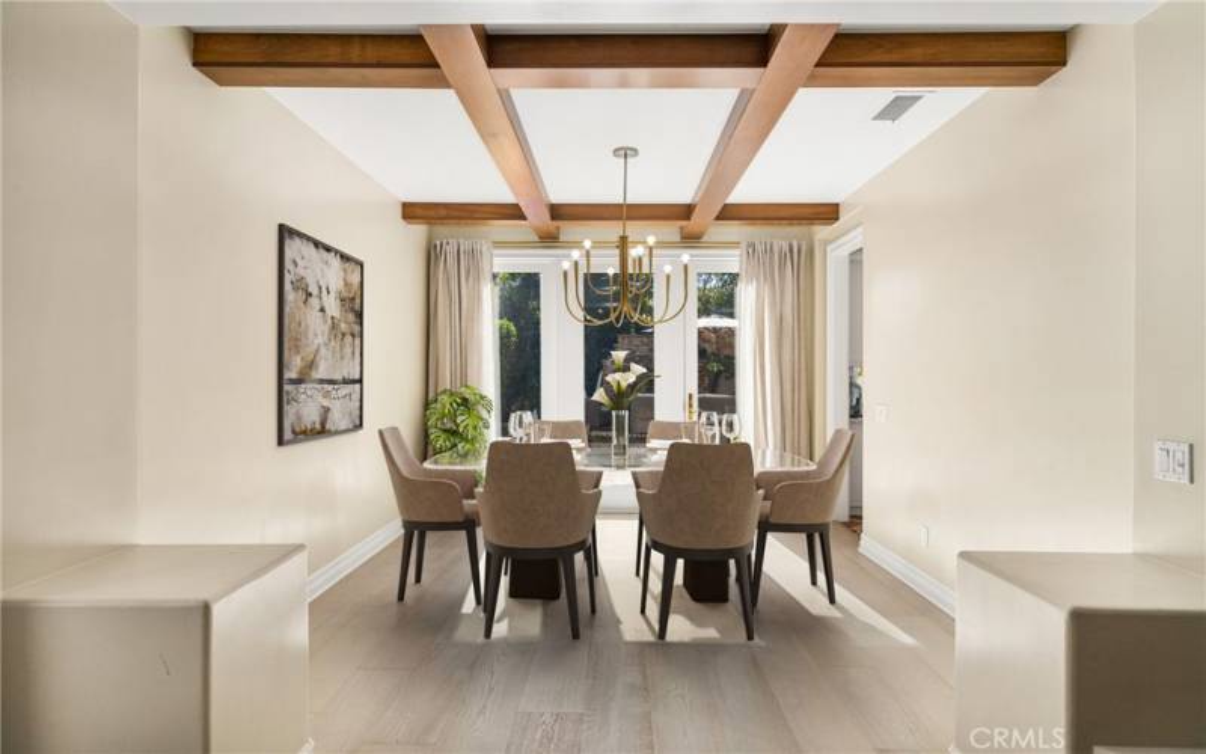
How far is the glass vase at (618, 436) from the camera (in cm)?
403.1
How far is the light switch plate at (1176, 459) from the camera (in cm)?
196.1
